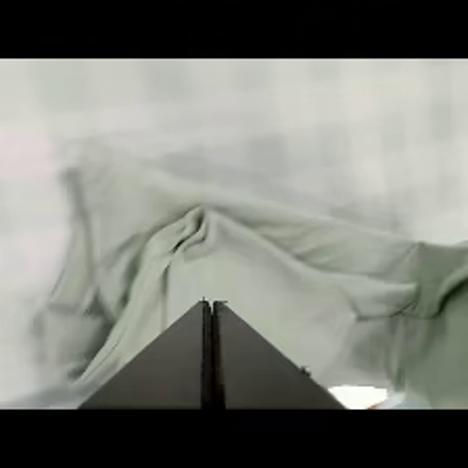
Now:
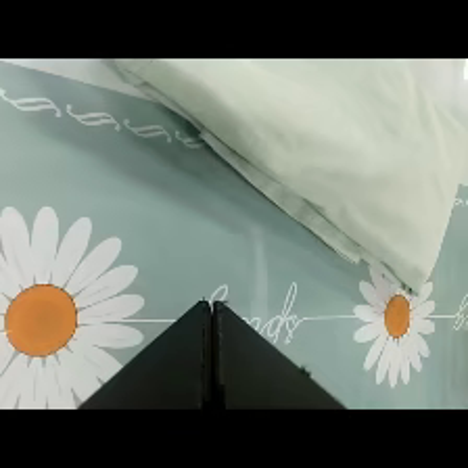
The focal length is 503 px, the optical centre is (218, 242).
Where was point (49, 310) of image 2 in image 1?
out of view
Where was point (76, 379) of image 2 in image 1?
out of view
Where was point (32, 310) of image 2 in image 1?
out of view
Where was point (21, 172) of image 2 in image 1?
out of view
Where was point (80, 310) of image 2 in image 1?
out of view
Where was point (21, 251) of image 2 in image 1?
out of view
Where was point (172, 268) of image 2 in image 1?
out of view
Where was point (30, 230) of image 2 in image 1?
out of view
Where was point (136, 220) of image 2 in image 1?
out of view
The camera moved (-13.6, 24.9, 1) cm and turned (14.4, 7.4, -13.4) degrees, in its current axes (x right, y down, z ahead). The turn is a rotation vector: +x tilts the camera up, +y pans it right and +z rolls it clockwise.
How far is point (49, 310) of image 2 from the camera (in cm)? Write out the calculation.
Match in image 1: out of view, so can't triangulate
Depth by eye: about 26.4 cm
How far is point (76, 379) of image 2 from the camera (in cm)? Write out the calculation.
Match in image 1: out of view, so can't triangulate
Depth by eye: about 27.2 cm
